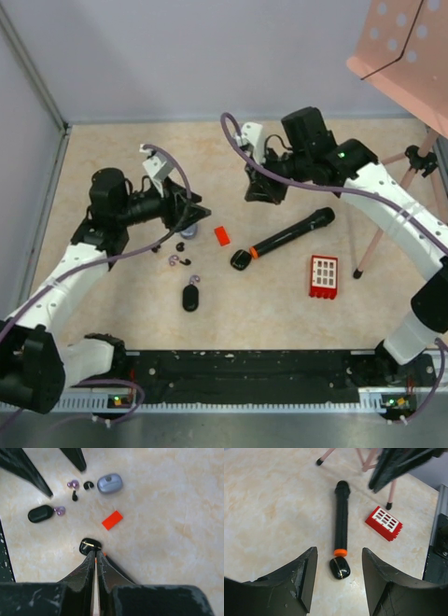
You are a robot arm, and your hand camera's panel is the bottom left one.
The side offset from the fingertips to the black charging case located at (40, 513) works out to 14.7 cm to the left.
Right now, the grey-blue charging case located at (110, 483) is 26.2 cm from the gripper tips.
